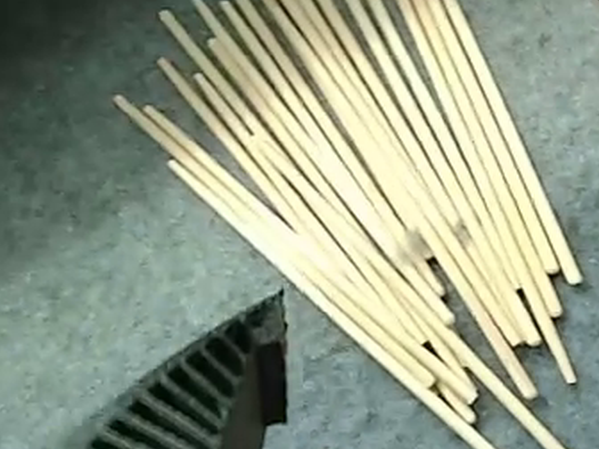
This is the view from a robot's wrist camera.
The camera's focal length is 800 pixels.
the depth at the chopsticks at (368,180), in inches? 13.7 inches.
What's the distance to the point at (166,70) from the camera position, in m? 0.380 metres.
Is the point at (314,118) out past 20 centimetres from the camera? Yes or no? Yes.
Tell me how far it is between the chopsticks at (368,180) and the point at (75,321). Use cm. 15.0 centimetres.
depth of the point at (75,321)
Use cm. 37.7 centimetres.
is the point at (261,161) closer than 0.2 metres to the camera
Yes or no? No.
